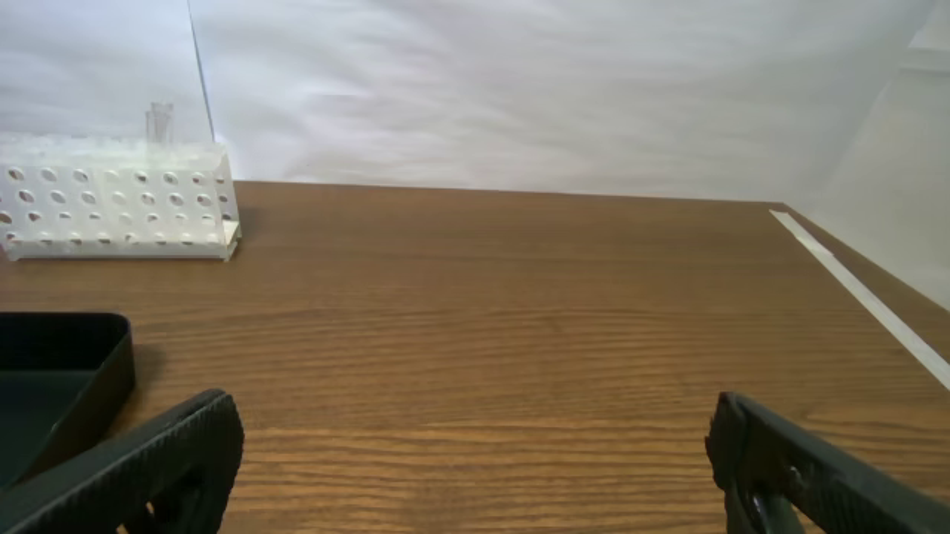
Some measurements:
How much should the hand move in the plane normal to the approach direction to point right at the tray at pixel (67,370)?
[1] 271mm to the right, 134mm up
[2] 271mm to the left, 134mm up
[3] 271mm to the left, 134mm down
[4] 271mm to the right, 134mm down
3
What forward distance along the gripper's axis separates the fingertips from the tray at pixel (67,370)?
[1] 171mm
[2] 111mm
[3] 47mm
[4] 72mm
1
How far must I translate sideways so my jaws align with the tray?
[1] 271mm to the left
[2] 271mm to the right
1
